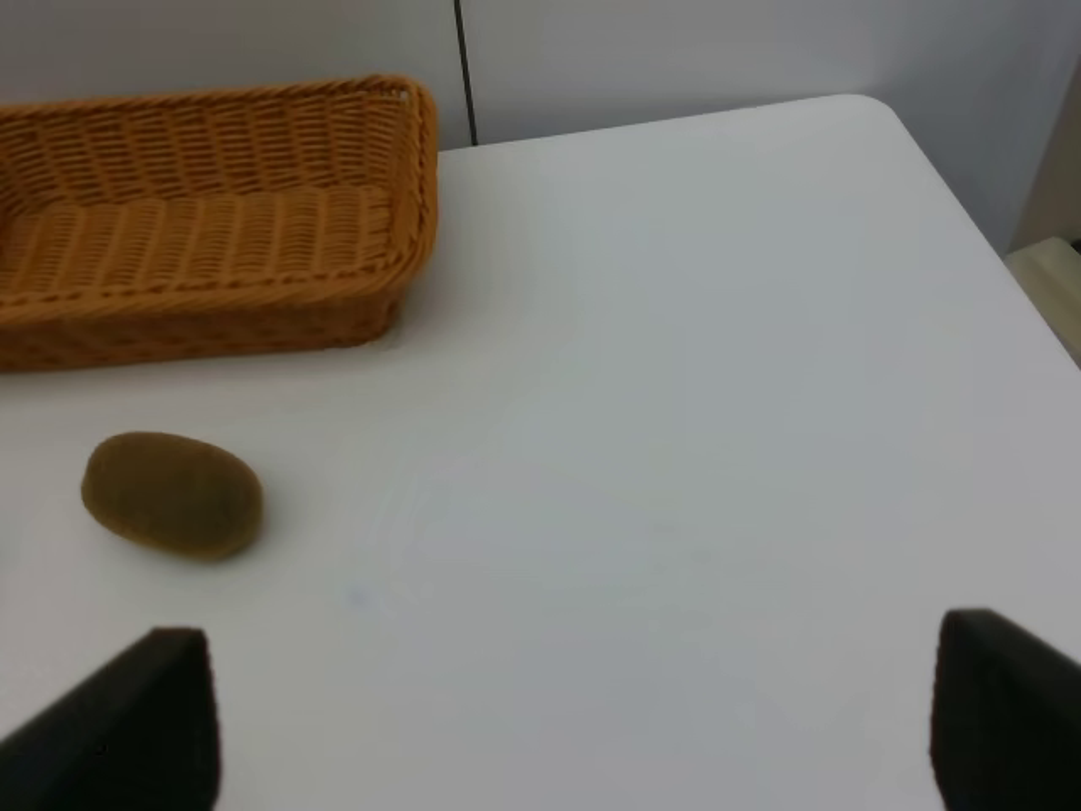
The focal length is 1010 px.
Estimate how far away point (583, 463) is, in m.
0.482
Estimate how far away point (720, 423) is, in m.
0.493
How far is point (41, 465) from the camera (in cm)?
50.5
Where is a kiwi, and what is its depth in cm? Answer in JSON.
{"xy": [171, 494], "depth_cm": 43.0}
